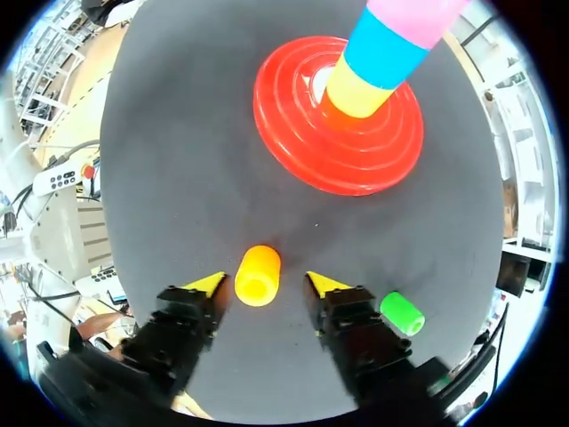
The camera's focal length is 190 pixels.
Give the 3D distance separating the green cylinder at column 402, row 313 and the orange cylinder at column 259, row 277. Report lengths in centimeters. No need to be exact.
~14cm

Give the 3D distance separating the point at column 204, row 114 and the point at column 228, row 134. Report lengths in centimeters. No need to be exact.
~3cm

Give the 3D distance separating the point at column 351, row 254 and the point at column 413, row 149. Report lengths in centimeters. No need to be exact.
~12cm

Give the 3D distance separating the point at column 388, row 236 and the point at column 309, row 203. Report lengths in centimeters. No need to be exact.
~9cm

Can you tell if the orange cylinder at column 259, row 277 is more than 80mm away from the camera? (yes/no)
yes

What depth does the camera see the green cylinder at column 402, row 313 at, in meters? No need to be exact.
~0.12m

